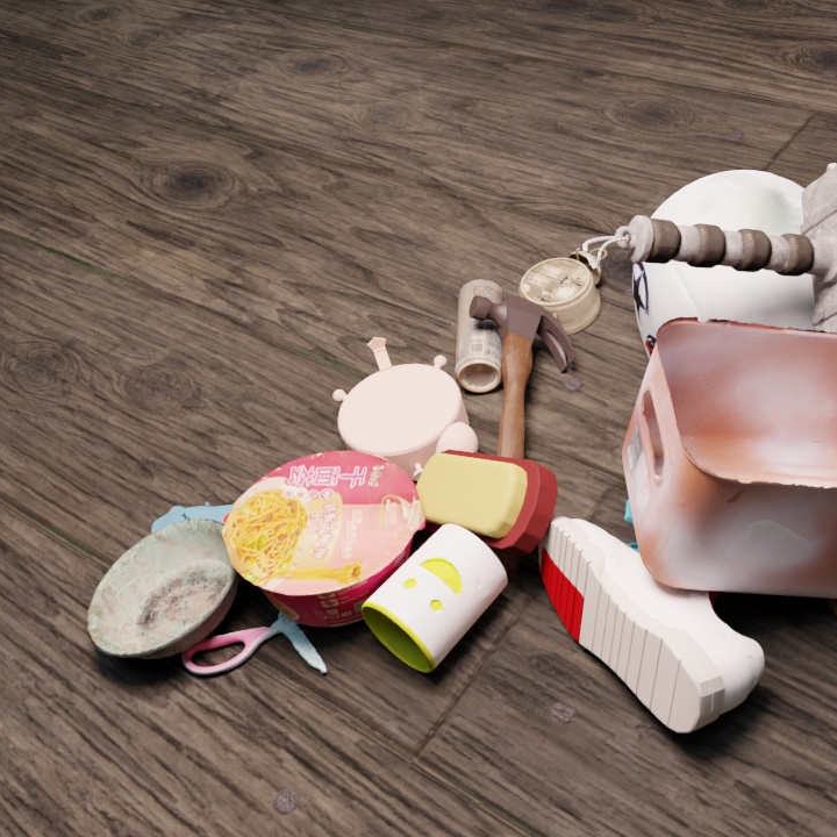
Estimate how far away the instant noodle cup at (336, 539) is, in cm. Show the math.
Opposite edges: (388, 461), (278, 609)
Physical size ≈ 17.2 cm
Size in the image = √((388 - 278)² + (609 - 461)²) = 184 px
Focal length ≈ 1070 px
Depth = focal length × physical size / size in the image = 1070 × 17.2 / 184 = 100.0 cm
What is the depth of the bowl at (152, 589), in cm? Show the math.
Opposite edges: (94, 591), (236, 591)
Physical size ≈ 13.4 cm
Size in the image = 236 - 94 = 142 px
Depth = focal length × physical size / size in the image = 1070 × 13.4 / 142 = 101.0 cm
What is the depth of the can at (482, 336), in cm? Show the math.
Opposite edges: (480, 278), (477, 393)
Physical size ≈ 12.8 cm
Size in the image = √((480 - 477)² + (393 - 278)²) = 115 px
Depth = focal length × physical size / size in the image = 1070 × 12.8 / 115 = 119.1 cm
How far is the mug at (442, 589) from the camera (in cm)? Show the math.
Opposite edges: (488, 546), (386, 648)
Physical size ≈ 12.7 cm
Size in the image = √((488 - 386)² + (648 - 546)²) = 144 px
Depth = focal length × physical size / size in the image = 1070 × 12.7 / 144 = 94.4 cm
